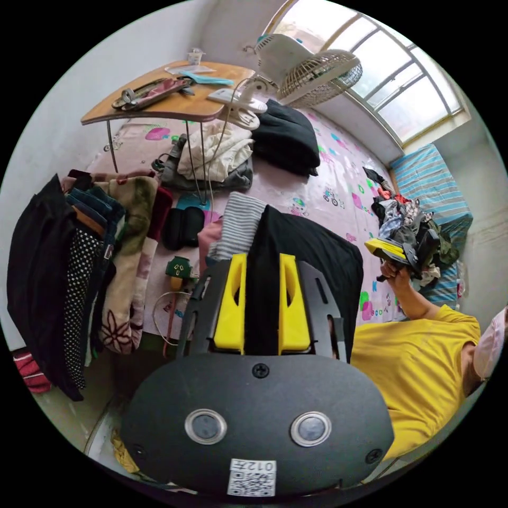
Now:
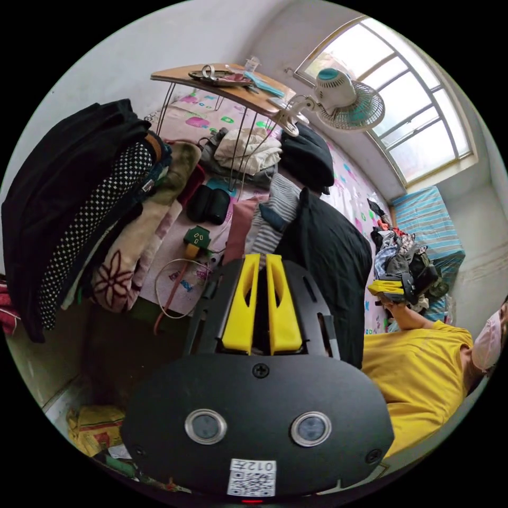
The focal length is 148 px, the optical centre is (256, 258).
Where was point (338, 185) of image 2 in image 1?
[328, 160]
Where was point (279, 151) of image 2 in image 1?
[250, 142]
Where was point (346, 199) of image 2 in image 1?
[339, 174]
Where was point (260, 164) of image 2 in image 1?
[228, 166]
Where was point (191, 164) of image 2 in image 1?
[148, 200]
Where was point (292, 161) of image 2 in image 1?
[267, 149]
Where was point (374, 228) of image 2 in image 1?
[375, 198]
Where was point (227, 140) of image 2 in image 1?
[187, 149]
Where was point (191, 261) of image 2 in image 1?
[179, 292]
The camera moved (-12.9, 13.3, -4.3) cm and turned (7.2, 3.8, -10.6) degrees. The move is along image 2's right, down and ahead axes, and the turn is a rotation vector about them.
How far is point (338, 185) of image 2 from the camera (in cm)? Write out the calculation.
In image 1: (328, 160)
Lens distortion: too large to triangulate
Depth ≈ 139.5 cm
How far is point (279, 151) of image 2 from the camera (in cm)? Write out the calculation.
In image 1: (250, 142)
Lens distortion: too large to triangulate
Depth ≈ 86.7 cm
